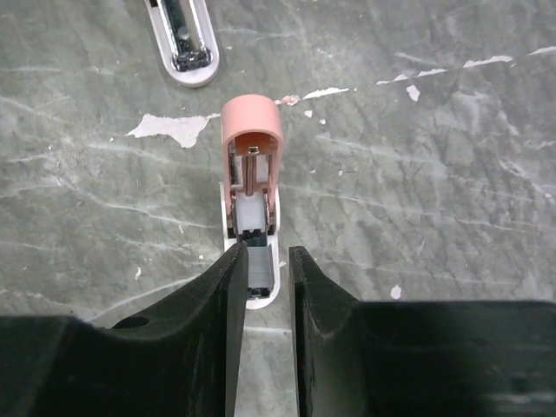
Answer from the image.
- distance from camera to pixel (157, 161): 19.1 cm
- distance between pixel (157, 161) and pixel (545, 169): 22.2 cm
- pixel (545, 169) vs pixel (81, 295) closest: pixel (81, 295)
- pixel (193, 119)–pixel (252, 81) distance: 3.6 cm
